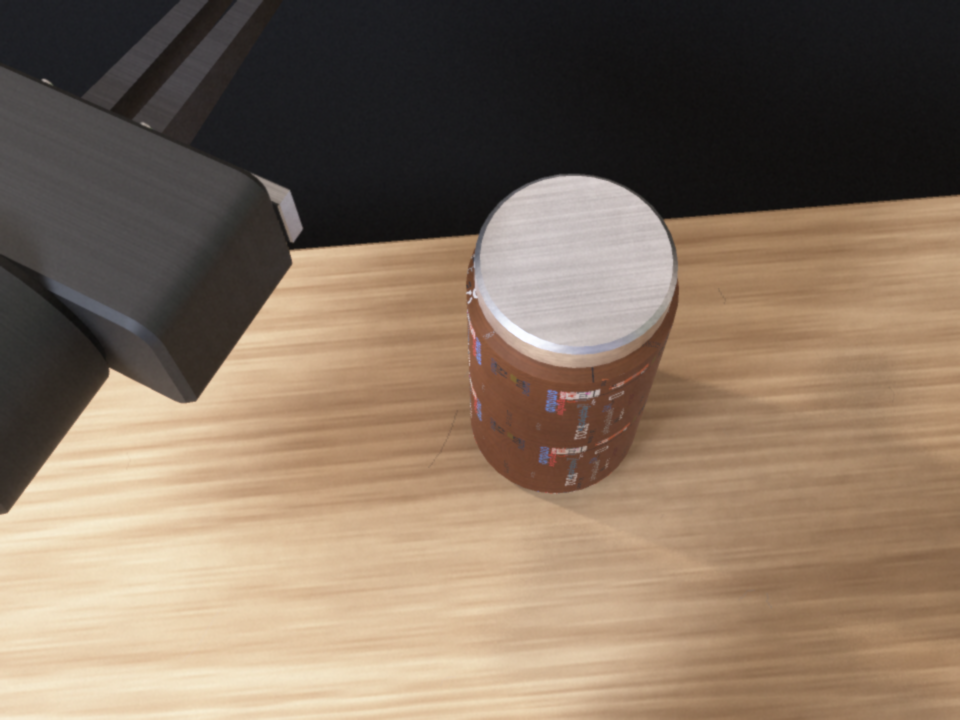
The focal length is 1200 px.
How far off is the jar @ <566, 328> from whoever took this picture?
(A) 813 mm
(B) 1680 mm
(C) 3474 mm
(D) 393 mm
D
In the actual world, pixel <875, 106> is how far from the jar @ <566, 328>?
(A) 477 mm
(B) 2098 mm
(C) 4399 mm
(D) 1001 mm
A
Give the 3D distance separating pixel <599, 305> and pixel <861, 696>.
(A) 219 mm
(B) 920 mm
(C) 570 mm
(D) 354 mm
A
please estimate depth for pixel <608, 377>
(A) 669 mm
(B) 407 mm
B
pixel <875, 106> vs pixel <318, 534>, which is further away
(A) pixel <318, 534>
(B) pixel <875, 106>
B
